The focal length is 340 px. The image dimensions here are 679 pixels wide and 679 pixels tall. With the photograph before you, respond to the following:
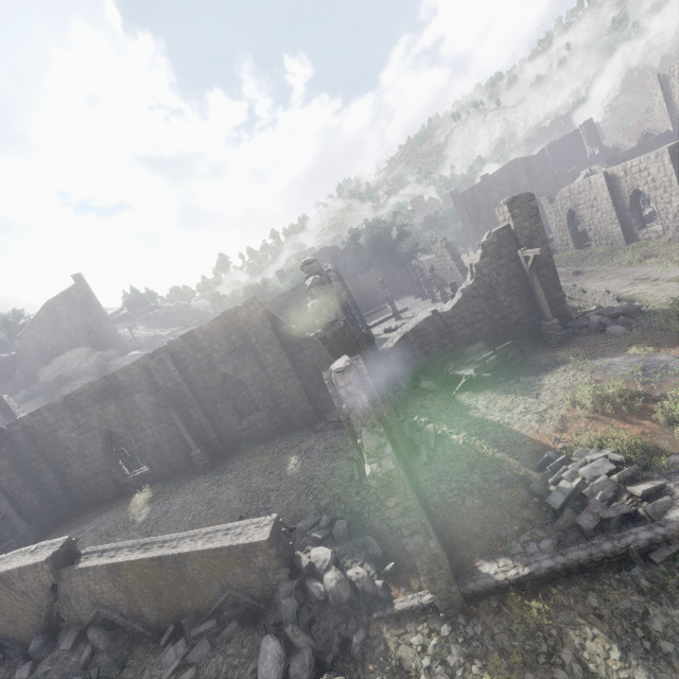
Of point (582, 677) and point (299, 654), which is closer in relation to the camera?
point (582, 677)

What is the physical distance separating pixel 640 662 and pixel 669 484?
12.4 ft

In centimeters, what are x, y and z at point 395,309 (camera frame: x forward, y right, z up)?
(3023, 496, 269)

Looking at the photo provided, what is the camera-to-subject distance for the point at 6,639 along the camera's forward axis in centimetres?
1051

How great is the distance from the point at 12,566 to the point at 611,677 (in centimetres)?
1450

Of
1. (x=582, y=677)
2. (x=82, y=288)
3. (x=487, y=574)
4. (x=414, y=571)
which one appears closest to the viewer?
(x=582, y=677)

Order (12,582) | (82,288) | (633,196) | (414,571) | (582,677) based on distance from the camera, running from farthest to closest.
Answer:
(82,288) > (633,196) > (12,582) > (414,571) > (582,677)

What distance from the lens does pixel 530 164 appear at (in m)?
50.4

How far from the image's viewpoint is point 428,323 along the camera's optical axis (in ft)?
57.8

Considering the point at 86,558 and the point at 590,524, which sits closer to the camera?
the point at 590,524

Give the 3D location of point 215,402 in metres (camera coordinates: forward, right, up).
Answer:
(18.62, -6.78, -3.46)

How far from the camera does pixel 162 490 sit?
17.4m

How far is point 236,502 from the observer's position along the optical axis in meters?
13.7

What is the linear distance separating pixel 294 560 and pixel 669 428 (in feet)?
35.0

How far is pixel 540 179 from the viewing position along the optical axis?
50.6m

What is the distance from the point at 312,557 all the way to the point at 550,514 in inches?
246

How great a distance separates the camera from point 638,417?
970 cm

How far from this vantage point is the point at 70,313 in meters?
47.1

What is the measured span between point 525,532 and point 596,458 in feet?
8.73

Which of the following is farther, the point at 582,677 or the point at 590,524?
the point at 590,524

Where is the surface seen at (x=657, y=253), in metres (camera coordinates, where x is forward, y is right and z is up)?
(21.69, 20.30, 5.52)

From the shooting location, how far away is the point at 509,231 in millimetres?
16734

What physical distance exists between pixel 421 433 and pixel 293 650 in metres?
7.37
